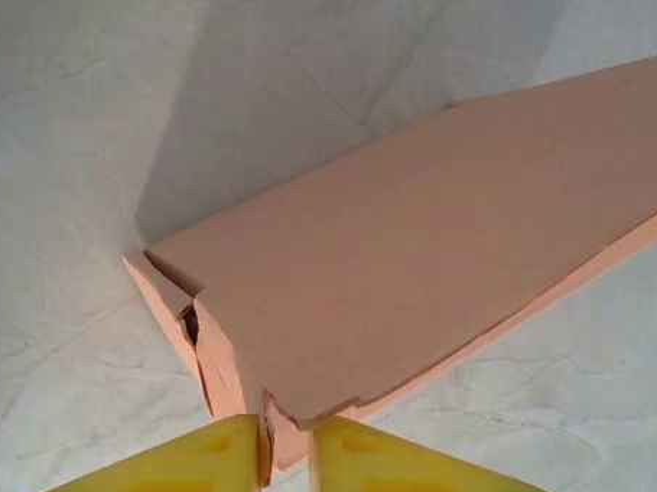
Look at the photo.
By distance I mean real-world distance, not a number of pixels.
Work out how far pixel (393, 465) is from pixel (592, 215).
2.7 inches
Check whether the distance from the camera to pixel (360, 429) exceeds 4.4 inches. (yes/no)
no
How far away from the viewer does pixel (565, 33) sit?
10.7 inches
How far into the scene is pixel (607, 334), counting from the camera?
12.0 inches
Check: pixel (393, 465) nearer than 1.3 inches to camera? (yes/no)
no
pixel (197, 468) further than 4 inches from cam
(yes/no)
no
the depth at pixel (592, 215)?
4.5 inches
